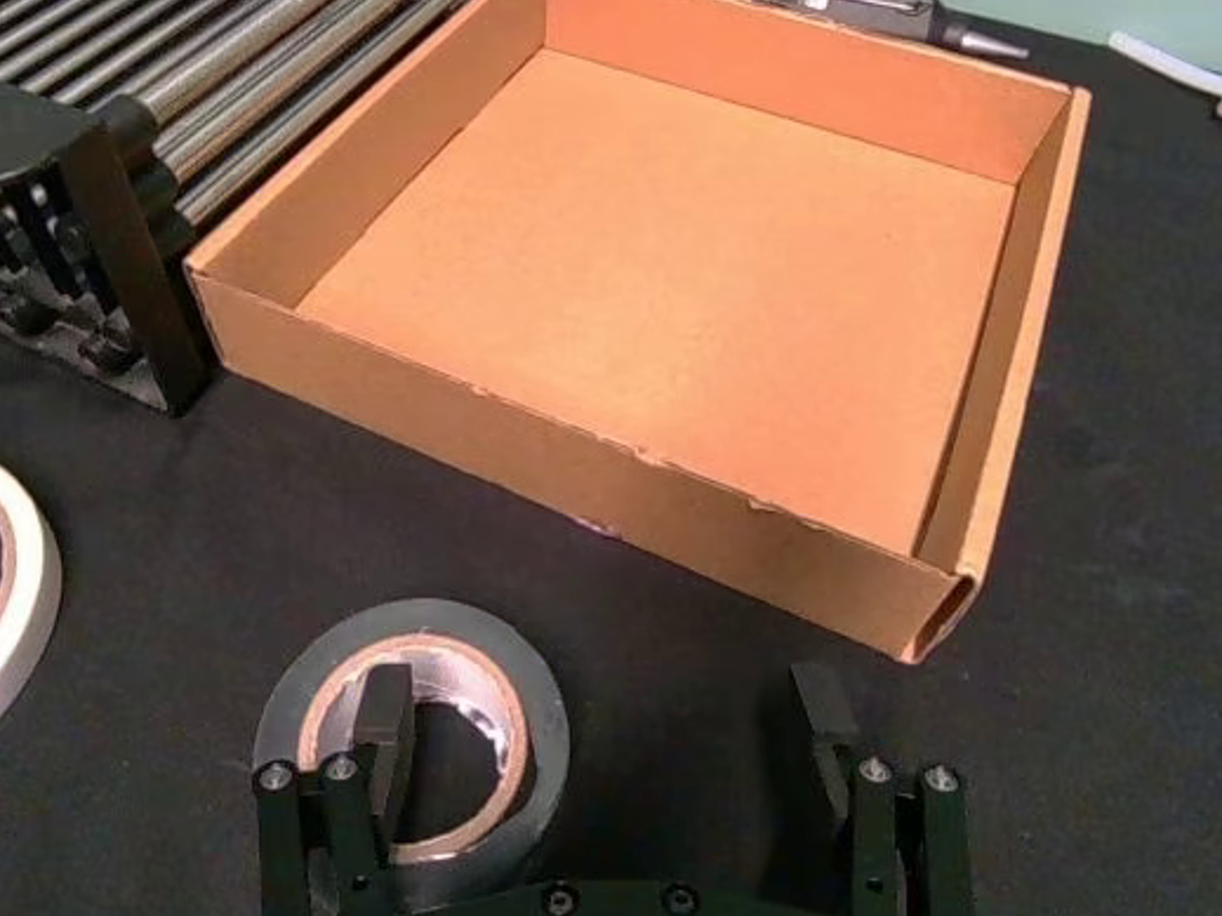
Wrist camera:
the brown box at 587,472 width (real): 20.0 centimetres
